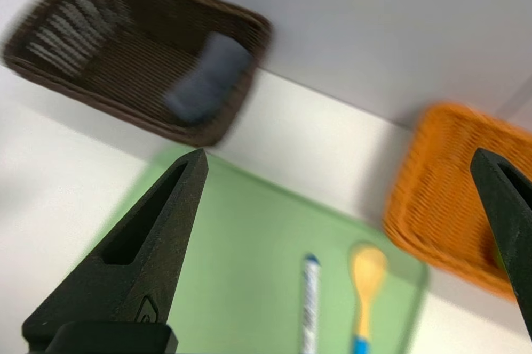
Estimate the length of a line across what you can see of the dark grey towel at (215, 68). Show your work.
Actual span ≈ 12.4 cm
Opposite edges: (179, 118), (236, 41)
Span in the image = √((236 - 179)² + (118 - 41)²) = 96 px
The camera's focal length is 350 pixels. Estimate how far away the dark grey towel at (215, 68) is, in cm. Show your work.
Depth = focal length × actual span / span in the image = 350 × 12.4 / 96 = 45.2 cm
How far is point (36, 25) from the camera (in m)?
0.428
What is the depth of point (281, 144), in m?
0.489
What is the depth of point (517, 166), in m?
0.438
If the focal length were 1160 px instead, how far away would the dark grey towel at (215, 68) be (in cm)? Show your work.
Depth = focal length × actual span / span in the image = 1160 × 12.4 / 96 = 149.8 cm
